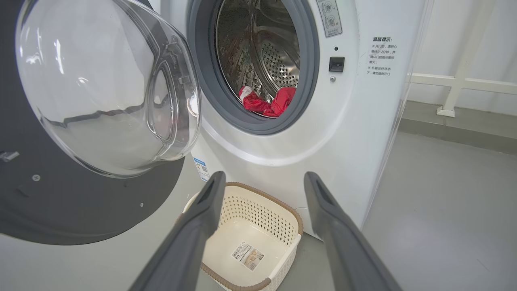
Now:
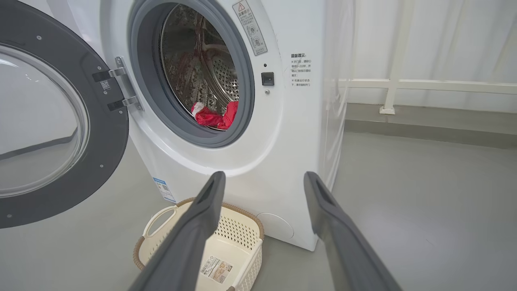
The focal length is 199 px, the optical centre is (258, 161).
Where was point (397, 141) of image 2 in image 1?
[453, 148]
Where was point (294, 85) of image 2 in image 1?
[370, 74]
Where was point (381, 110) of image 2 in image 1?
[439, 111]
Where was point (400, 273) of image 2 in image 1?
out of view
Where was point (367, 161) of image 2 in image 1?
[417, 166]
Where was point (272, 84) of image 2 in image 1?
[340, 70]
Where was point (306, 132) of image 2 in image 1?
[373, 128]
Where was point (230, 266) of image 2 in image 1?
[261, 255]
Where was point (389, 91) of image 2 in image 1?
[452, 90]
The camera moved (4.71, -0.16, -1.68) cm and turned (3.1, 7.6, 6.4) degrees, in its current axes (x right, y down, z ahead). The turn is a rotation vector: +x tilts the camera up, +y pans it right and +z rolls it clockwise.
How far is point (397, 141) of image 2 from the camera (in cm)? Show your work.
Same point in image 1: (453, 148)
Lens distortion: too large to triangulate
Depth by eye ~ 99.6 cm
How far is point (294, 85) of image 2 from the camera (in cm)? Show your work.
Same point in image 1: (370, 74)
Lens distortion: small
With the camera's turn undone = (370, 74) rotated by (-3.1, -7.6, -6.4) degrees = (327, 82)
Parallax in x = 327 - 294 = 33 px
Pixels from centre = 327 - 258 = 69 px
Depth = (focal length * move right - pixels from centre * move ahead) / parallax = (199 * 4.71 - 69 * (-1.68)) / 33 = (937.29 - (-115.92)) / 33 = 1053.21 / 33 = 31.9 cm
